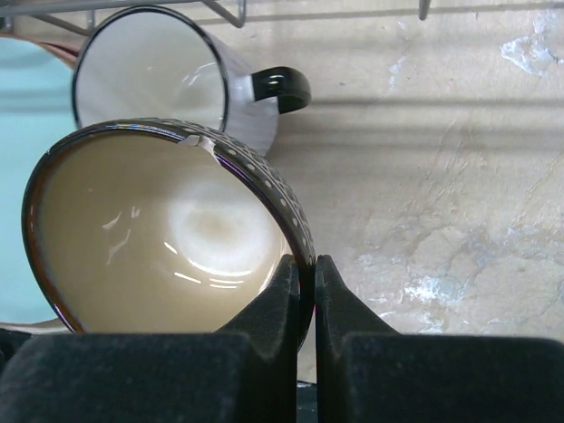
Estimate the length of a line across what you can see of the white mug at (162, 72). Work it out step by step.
True size ≈ 12.1 cm
Endpoints: (78, 59), (309, 96)
Size in pixels = √((309 − 78)² + (96 − 59)²) = 234 px
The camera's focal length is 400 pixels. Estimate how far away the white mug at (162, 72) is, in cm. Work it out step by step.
Distance = focal length × true size ÷ size in pixels = 400 × 12.1 ÷ 234 = 20.7 cm
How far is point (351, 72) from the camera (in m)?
0.266
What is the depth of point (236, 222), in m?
0.171
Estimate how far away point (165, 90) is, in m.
0.201
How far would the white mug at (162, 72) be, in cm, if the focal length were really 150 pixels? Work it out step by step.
Distance = focal length × true size ÷ size in pixels = 150 × 12.1 ÷ 234 = 7.8 cm
